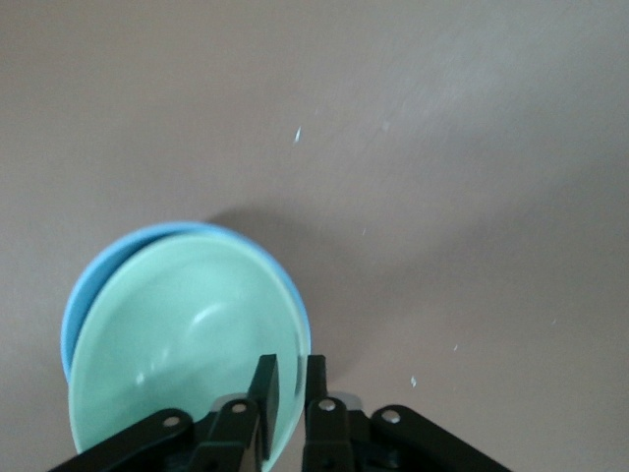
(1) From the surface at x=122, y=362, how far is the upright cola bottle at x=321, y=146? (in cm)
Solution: This photo doesn't show any upright cola bottle.
(2) Not the pixel distance, the real one: how far is the surface at x=51, y=192 from the surface at x=441, y=207? (in cm)
Solution: It comes to 26.5 centimetres.
(3) Please report the distance between the lens and the surface at x=485, y=62. (in cm)
Solution: 25.0 centimetres from the camera.
(4) the depth at the blue bowl at x=86, y=285? (in cm)
Solution: It's roughly 20.5 centimetres from the lens.
